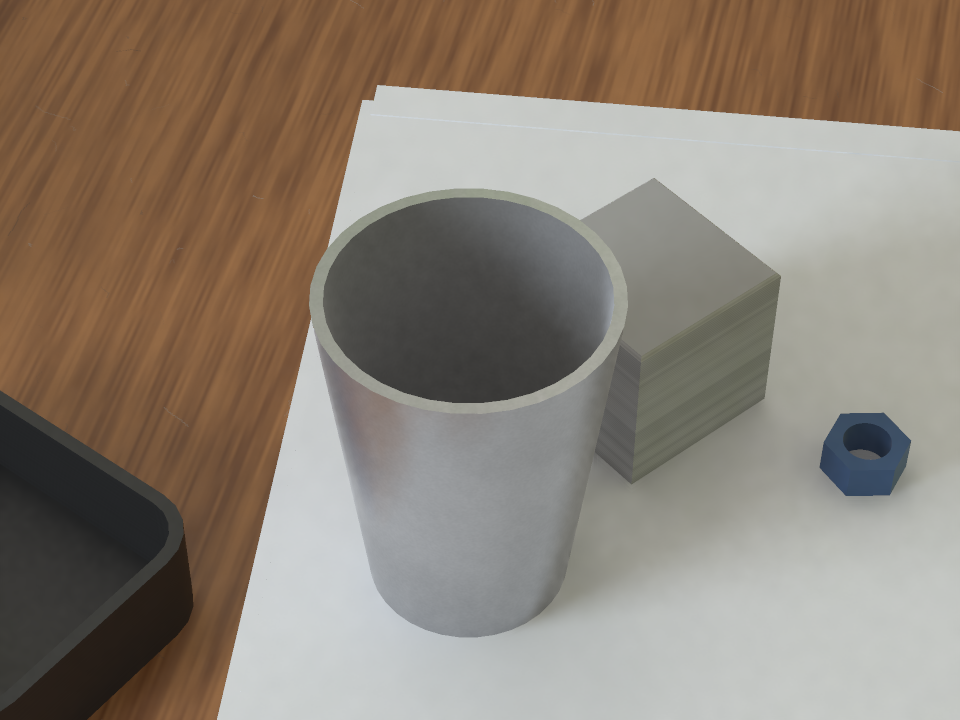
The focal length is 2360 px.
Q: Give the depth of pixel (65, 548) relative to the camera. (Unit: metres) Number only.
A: 1.090
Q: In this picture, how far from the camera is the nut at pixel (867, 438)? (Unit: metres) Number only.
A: 0.602
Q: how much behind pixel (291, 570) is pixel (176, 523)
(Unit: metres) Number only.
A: 0.460
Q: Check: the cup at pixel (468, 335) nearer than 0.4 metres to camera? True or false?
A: false
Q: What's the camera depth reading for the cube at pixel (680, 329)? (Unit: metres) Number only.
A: 0.570
